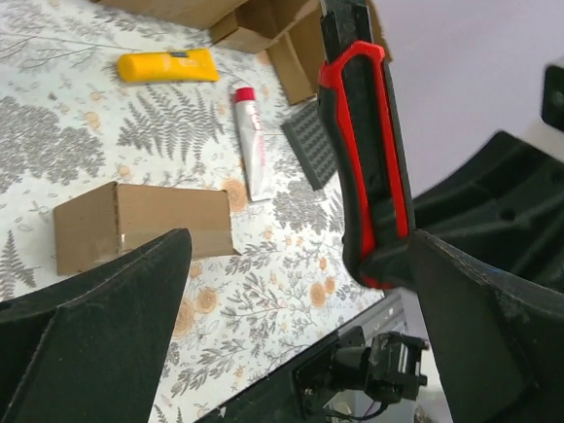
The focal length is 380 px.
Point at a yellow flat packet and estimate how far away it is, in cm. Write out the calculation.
Position in the image: (167, 65)
Edges: (167, 51), (167, 81)
Span in the image = 81 - 51 = 30 px
Physical span ≈ 3.3 cm
Distance from the camera = focal length · physical span / span in the image = 380 · 3.3 / 30 = 41.8 cm
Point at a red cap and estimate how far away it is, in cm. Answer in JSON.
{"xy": [245, 94], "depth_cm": 53.5}
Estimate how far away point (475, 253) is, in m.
0.204
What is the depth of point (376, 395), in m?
0.510
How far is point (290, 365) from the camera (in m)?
0.527
